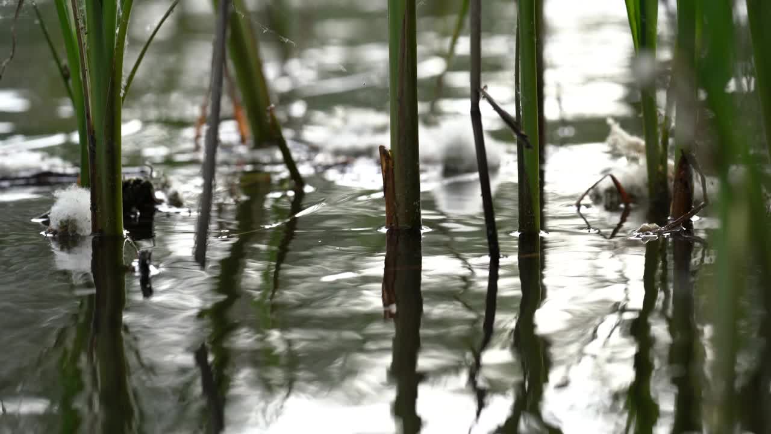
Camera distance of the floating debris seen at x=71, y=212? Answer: Approximately 71.7 cm
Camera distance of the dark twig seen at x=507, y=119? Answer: Approximately 60.4 cm
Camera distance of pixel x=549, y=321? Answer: Approximately 57.1 cm
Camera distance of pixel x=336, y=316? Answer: Approximately 58.4 cm
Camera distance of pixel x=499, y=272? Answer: Approximately 63.6 cm
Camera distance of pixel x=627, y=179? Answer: Approximately 80.2 cm
